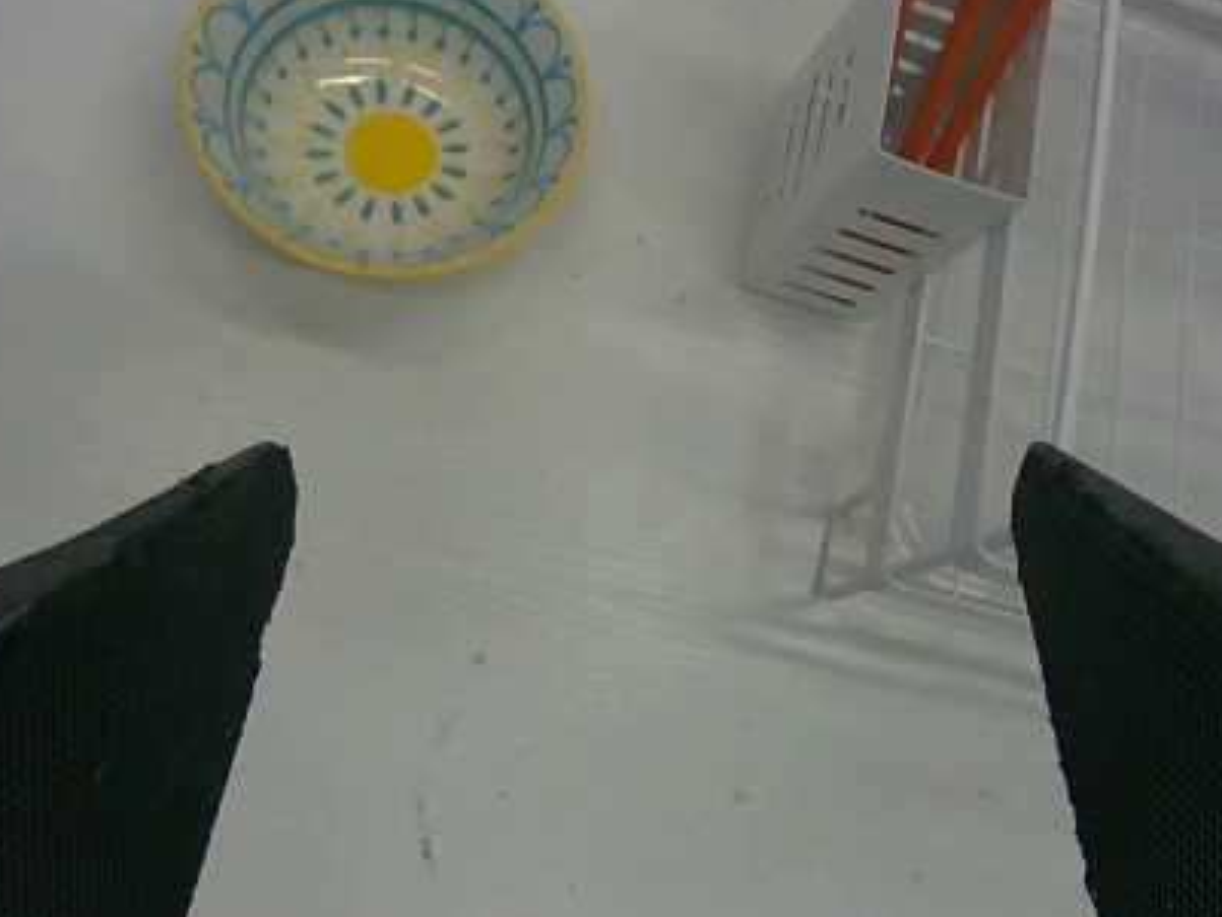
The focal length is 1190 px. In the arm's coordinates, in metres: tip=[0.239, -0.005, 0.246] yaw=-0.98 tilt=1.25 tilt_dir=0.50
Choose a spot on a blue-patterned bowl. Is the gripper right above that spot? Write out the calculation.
Blue-patterned bowl: at (385, 95)
Spot straight below the gripper: (453, 699)
Gap right in the image ≈ -0.041 m
Gap up in the image ≈ 0.192 m
Image right, in the arm's axes = (cos(yaw), sin(yaw)) = (cos(-0.98), sin(-0.98)) = (0.557, -0.830)
Image up, in the arm's axes = (-sin(yaw), cos(yaw)) = (0.830, 0.557)
Move = gap right × image right + gap up × image up = -0.041 × (0.557, -0.830) + 0.192 × (0.830, 0.557) = (0.137, 0.141) m
New position = tip + move = (0.239, -0.005) + (0.137, 0.141) = (0.376, 0.136) m
Distance to move = √(0.137² + 0.141²) = 0.197 m
Lined up (within 0.02 m)? 0.197 ≥ 0.02, so no
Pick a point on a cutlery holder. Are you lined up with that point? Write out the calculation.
Cutlery holder: at (857, 223)
Spot straight below the gripper: (453, 699)
Gap right in the image ≈ 0.102 m
Gap up in the image ≈ 0.134 m
Image right, in the arm's axes = (cos(yaw), sin(yaw)) = (cos(-0.98), sin(-0.98)) = (0.557, -0.830)
Image up, in the arm's axes = (-sin(yaw), cos(yaw)) = (0.830, 0.557)
Move = gap right × image right + gap up × image up = 0.102 × (0.557, -0.830) + 0.134 × (0.830, 0.557) = (0.168, -0.010) m
New position = tip + move = (0.239, -0.005) + (0.168, -0.010) = (0.407, -0.015) m
Distance to move = √(0.168² + (-0.010)²) = 0.168 m
Lined up (within 0.02 m)? 0.168 ≥ 0.02, so no
